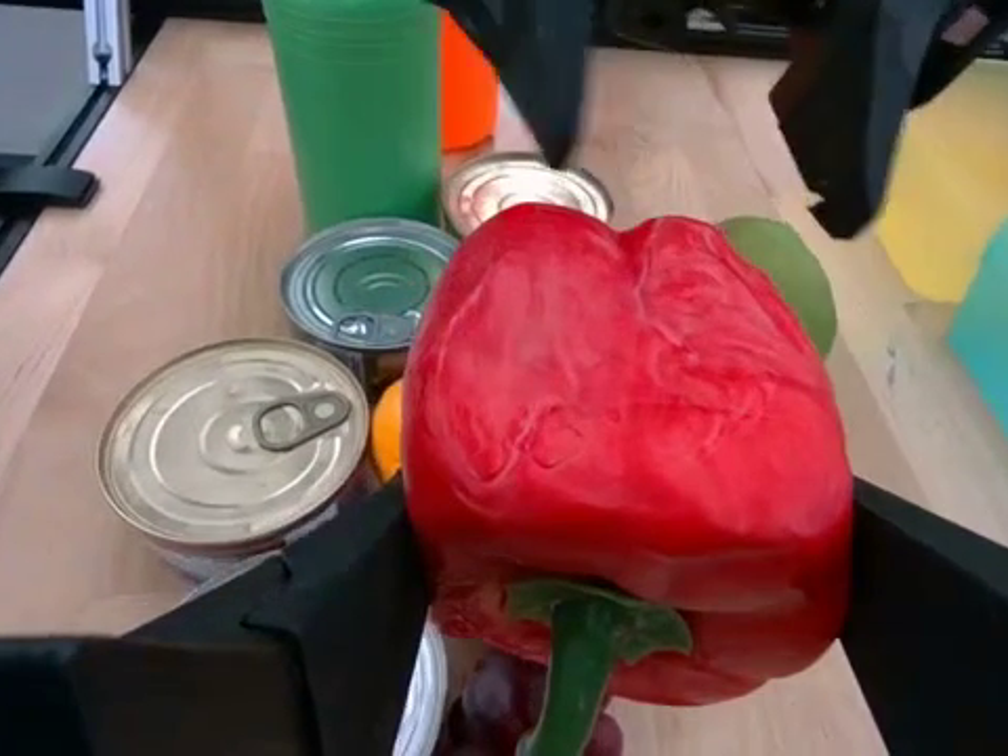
The scene depth at the glossy red bell pepper at (624, 452) is 0.082m.
To fit around the glossy red bell pepper at (624, 452), the fingers should spread 0.057m.
